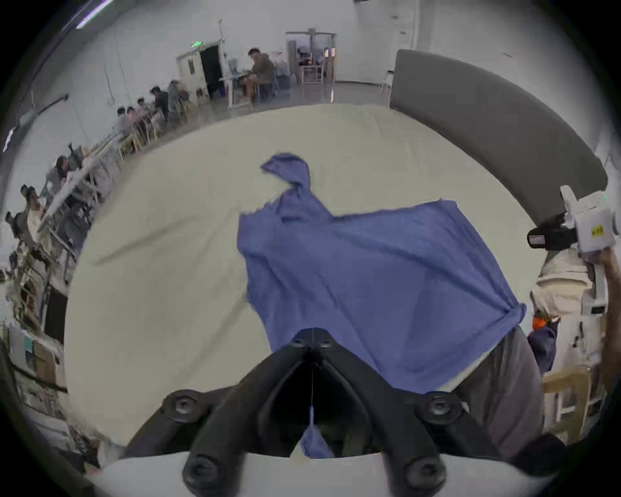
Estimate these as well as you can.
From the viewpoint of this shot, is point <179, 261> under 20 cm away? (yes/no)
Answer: no
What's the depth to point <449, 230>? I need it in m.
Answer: 0.366 m
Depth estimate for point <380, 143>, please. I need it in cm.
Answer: 63.7 cm
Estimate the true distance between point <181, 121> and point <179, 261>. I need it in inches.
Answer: 179.2 in
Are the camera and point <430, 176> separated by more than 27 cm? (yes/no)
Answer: yes
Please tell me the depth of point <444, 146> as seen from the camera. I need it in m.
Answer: 0.675 m
